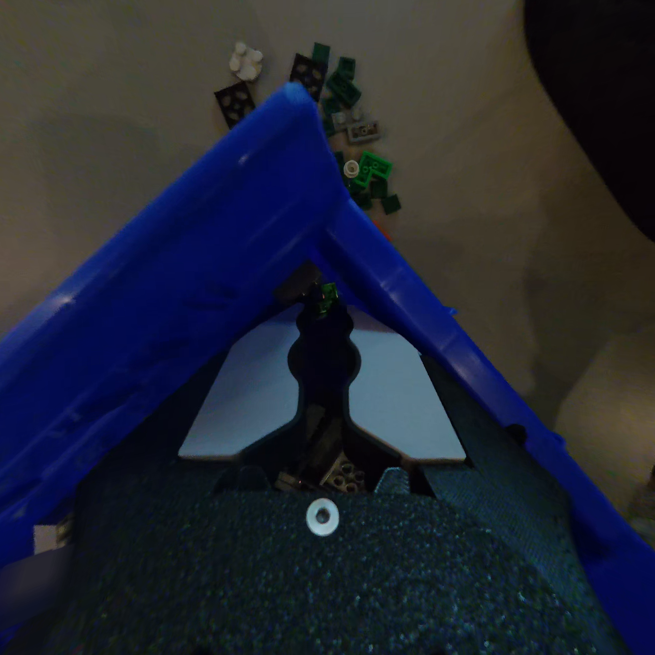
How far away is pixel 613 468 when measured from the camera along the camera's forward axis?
17.7cm

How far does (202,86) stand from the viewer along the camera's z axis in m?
0.134

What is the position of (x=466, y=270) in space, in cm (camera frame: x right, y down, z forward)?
(7.9, -3.2, 15.6)

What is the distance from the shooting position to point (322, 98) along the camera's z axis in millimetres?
139

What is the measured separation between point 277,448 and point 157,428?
0.030m

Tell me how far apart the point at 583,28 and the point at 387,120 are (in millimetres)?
99

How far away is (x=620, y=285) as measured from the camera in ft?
0.540

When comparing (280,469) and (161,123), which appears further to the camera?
(161,123)

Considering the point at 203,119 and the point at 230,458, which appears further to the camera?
the point at 203,119

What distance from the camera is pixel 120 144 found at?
133 mm

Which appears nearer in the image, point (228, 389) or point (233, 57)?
point (228, 389)

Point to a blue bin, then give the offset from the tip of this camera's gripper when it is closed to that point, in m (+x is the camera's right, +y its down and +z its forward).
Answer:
(177, 248), offset (-0.029, -0.007, -0.088)

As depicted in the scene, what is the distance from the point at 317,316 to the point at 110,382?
8.5 centimetres

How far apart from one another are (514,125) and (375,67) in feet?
0.266

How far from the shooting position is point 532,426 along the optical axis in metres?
0.112

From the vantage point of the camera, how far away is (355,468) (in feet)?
0.494

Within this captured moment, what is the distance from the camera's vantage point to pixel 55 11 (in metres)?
0.125

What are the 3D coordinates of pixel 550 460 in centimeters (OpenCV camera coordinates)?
(9.3, 5.6, 11.5)
